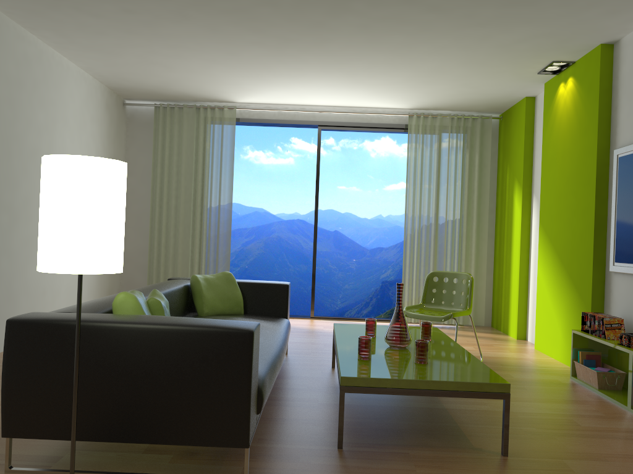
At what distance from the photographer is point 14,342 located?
7.23 feet

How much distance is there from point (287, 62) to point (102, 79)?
86.5 inches

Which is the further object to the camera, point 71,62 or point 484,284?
point 484,284

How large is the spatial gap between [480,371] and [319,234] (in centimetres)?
1027

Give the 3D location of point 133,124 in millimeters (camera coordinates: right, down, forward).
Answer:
(-2300, -1416, 6880)

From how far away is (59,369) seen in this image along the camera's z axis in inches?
86.4

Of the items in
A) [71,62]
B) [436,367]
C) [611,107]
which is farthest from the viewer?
[71,62]

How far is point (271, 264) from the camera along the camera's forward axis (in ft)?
42.5

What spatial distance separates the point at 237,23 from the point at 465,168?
3.59 m

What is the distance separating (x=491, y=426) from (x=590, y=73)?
3.08 meters

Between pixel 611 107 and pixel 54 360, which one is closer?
pixel 54 360

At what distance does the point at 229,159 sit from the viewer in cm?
674

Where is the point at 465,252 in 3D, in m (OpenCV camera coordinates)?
(1.81, 0.18, 6.69)

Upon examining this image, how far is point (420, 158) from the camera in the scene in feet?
21.9

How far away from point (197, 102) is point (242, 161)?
6067 mm

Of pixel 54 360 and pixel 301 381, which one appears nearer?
pixel 54 360

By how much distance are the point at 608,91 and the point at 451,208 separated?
2577mm

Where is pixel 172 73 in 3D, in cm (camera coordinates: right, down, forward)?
(-147, -167, 558)

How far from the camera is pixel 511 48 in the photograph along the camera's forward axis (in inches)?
178

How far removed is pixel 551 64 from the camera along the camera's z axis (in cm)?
484

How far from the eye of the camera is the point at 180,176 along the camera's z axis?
6.72 meters

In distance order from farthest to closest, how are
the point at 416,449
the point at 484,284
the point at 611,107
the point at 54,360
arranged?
1. the point at 484,284
2. the point at 611,107
3. the point at 416,449
4. the point at 54,360

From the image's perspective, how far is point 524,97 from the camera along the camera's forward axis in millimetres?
5976
